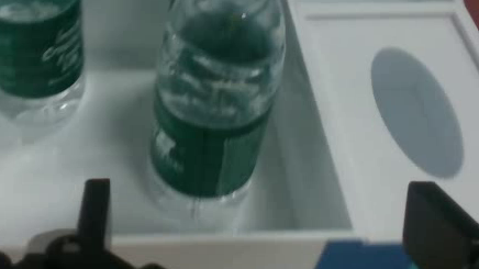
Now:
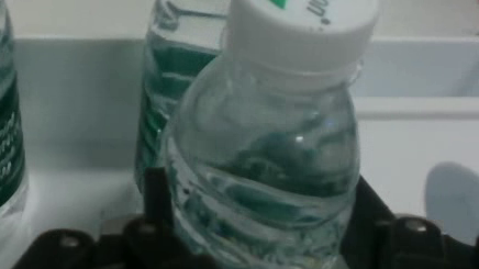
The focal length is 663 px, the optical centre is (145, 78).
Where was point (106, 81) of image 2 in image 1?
[140, 0]
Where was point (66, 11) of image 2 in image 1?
out of view
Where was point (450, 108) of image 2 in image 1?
[396, 10]
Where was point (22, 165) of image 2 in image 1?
[82, 59]
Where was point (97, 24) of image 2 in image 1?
out of view
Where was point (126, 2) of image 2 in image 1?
out of view
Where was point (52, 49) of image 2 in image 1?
out of view
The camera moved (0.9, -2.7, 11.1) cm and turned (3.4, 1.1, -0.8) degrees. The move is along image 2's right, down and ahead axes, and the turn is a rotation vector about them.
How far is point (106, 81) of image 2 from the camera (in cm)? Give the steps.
Match in image 1: (140, 0)
Lens distortion: small
With the camera's turn undone = (140, 0) rotated by (-3.4, -1.1, 0.8) degrees = (128, 39)
Parallax in y = 39 - 81 = -42 px
Pixels from centre = 39 - 78 = -39 px
Depth = (focal length * move down - pixels from centre * move ahead) / parallax = (663 * (-2.7) - (-39) * 11.1) / (-42) = (-1790.1 - (-432.9)) / (-42) = -1357.2 / (-42) = 32.3 cm
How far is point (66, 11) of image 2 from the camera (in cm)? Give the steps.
Match in image 1: out of view, so can't triangulate
Depth by eye: about 44.8 cm
